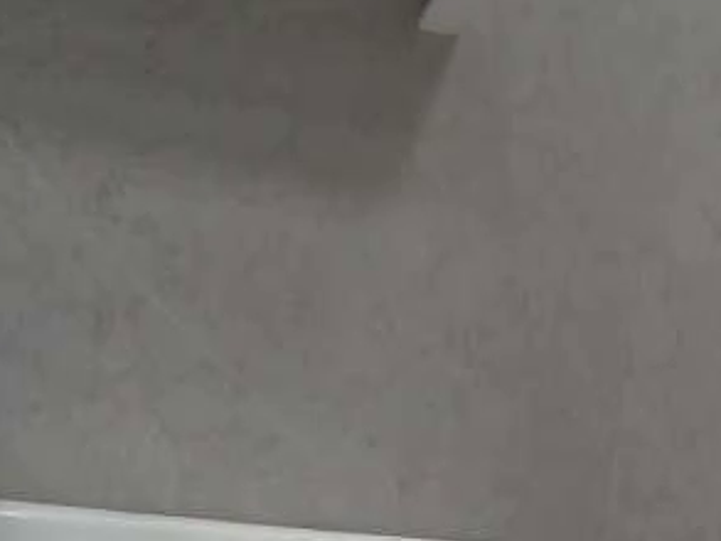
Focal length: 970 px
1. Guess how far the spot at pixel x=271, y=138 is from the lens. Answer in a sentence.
The camera is 69.4 centimeters from the spot at pixel x=271, y=138.
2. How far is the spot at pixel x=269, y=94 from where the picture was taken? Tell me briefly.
Estimated at 69.3 centimeters.
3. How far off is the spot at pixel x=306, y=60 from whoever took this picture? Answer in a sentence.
The depth is 69.6 centimeters.
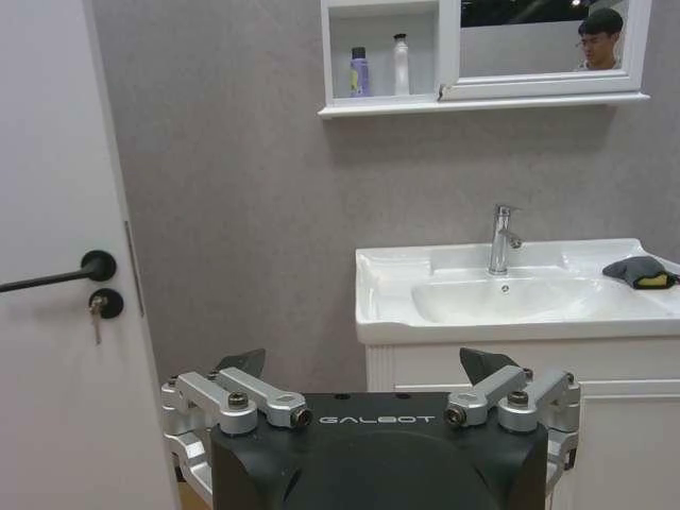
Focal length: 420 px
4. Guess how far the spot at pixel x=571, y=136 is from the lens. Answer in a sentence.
The camera is 113.1 centimeters from the spot at pixel x=571, y=136.
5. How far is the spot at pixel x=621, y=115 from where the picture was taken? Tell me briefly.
Estimated at 111.4 centimeters.
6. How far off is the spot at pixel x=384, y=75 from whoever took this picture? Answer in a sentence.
The depth is 109.8 centimeters.
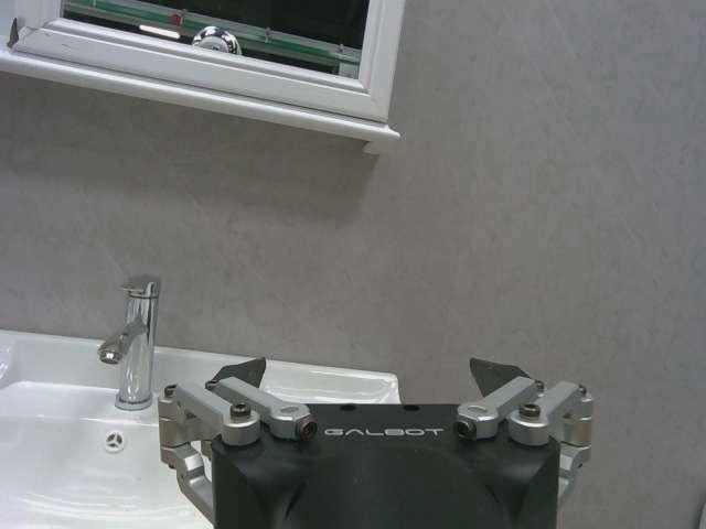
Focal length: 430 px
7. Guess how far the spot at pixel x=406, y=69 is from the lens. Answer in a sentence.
The camera is 70.9 centimeters from the spot at pixel x=406, y=69.
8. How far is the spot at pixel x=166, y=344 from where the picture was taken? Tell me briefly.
Estimated at 69.6 centimeters.
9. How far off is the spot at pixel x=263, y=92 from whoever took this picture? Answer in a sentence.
The depth is 57.5 centimeters.
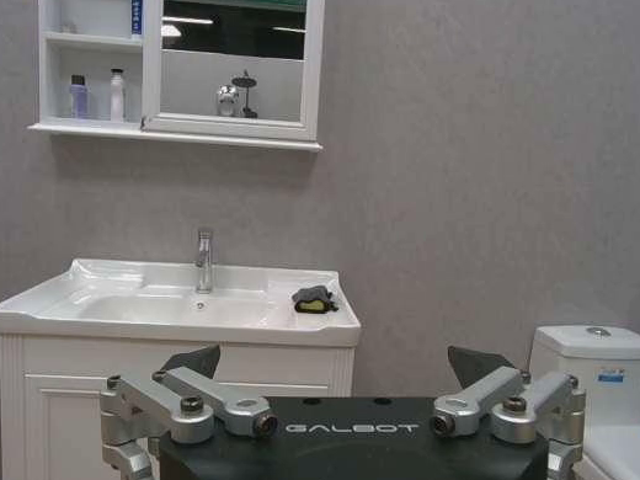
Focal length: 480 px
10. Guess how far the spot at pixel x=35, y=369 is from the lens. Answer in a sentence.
The camera is 102.1 centimeters from the spot at pixel x=35, y=369.
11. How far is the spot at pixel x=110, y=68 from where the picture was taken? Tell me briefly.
Estimated at 136.5 centimeters.
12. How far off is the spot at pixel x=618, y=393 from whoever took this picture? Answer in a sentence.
The depth is 147.6 centimeters.
